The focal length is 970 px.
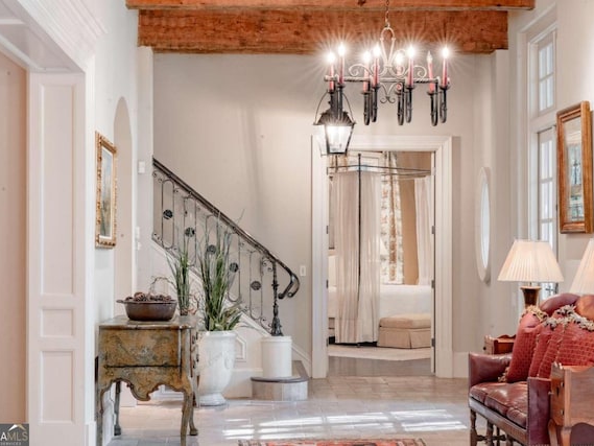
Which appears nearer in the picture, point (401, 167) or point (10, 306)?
point (10, 306)

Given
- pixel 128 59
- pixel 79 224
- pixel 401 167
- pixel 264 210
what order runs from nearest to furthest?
pixel 79 224
pixel 128 59
pixel 264 210
pixel 401 167

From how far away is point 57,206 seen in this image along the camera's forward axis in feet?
18.5

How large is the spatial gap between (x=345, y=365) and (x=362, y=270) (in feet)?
6.44

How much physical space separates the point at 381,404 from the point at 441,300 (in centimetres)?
194

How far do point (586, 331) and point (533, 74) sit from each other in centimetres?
358

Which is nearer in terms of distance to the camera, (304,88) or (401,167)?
(304,88)

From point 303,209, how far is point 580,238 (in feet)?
11.1

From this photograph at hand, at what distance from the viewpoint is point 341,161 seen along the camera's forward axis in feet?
42.0

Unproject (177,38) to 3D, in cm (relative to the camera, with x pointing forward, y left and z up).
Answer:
(844, 104, 161)

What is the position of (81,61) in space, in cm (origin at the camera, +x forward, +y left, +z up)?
(549, 122, 92)

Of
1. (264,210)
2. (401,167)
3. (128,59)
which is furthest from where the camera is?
(401,167)

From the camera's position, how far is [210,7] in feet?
25.4

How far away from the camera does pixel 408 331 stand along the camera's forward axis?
12.2m

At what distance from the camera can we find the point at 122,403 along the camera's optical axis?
7.80 meters

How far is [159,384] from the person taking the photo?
5894mm

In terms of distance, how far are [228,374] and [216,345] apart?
290 mm

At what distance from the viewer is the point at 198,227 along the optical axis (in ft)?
30.2

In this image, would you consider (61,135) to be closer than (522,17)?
Yes

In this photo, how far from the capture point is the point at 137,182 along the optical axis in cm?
844

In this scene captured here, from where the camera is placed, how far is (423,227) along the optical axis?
13.5 meters

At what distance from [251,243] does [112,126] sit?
8.53ft

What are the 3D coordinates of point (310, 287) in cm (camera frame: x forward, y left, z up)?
(938, -13, -63)
